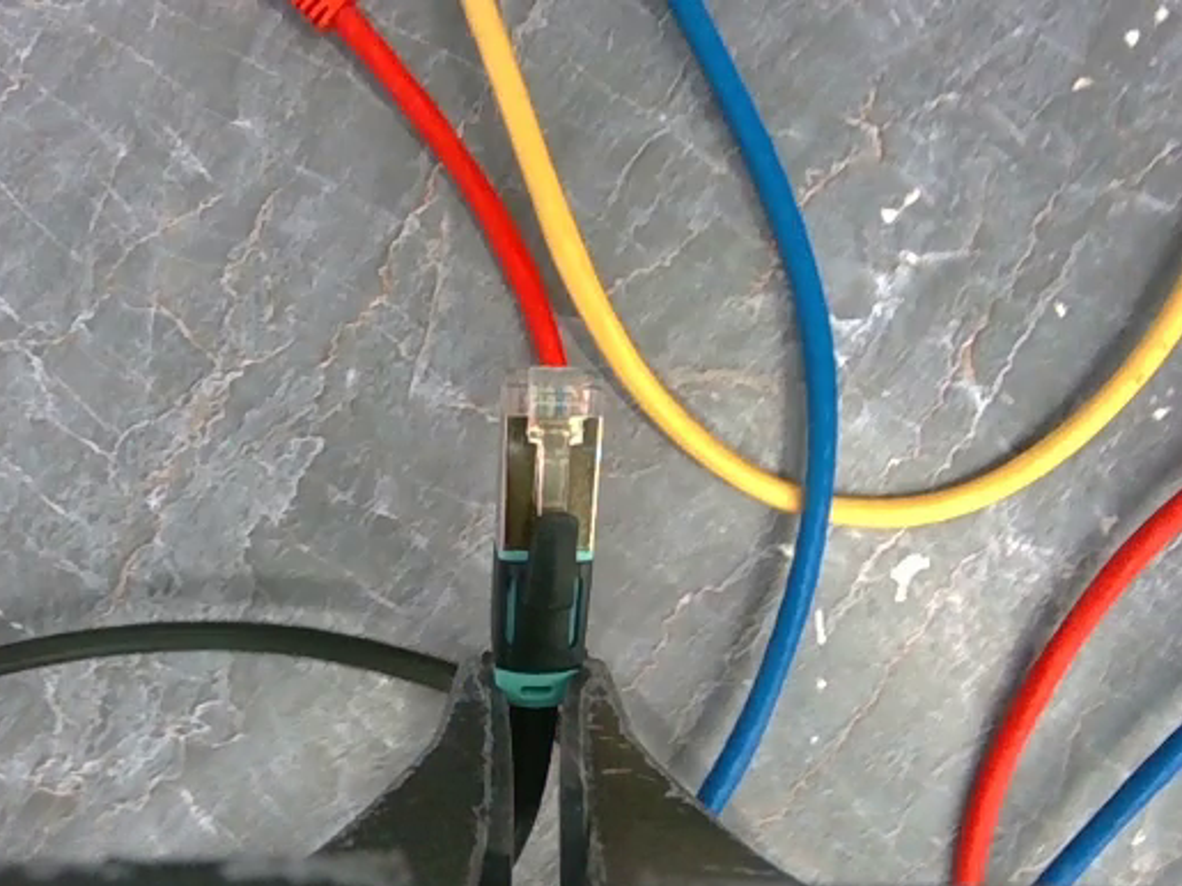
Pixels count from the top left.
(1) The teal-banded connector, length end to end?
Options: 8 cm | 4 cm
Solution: 4 cm
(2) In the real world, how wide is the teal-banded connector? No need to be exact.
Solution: 1 cm
